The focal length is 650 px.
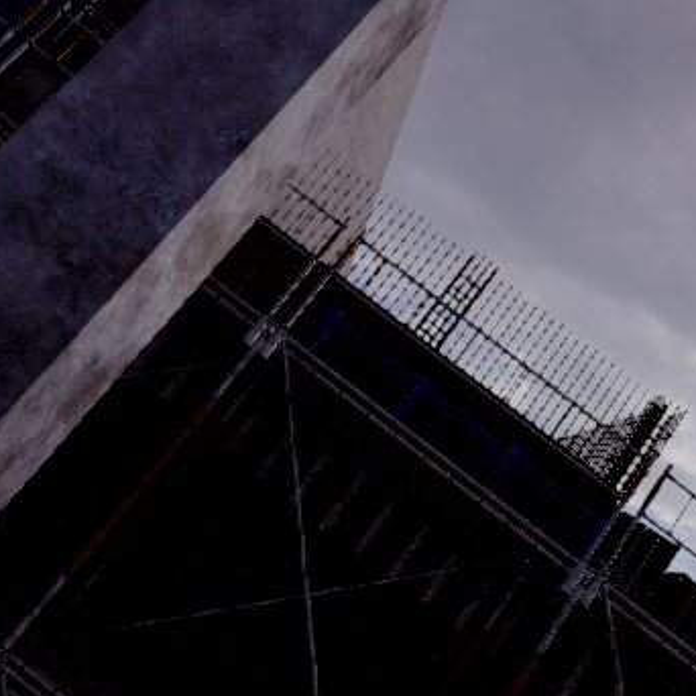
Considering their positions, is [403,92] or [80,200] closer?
[80,200]

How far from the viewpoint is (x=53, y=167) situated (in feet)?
7.14

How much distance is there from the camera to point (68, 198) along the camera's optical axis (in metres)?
2.15

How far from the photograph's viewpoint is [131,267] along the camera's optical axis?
83.4 inches

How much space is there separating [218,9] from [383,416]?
4.85m

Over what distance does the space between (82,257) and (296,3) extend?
1202 mm

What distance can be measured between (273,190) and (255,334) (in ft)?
12.4

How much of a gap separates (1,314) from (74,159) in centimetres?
57

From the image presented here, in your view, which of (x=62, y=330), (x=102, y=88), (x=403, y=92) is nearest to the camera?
(x=62, y=330)

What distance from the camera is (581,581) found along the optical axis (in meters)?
6.30

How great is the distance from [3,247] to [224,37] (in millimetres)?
1057

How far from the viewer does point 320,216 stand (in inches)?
838

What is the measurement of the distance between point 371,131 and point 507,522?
51.7 ft

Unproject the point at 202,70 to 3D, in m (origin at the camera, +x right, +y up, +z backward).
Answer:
(-0.51, 0.94, -2.35)

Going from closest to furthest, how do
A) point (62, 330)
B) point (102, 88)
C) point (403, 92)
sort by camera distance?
point (62, 330) < point (102, 88) < point (403, 92)

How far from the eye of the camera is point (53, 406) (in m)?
2.22

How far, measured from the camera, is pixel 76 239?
2119 millimetres

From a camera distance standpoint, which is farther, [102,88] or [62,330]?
[102,88]

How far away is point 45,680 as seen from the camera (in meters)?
5.39

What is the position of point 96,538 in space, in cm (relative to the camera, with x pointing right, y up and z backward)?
(-234, -178, -576)

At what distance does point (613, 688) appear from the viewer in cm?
761

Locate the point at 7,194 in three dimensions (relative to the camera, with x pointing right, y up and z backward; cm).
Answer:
(-111, 49, -213)
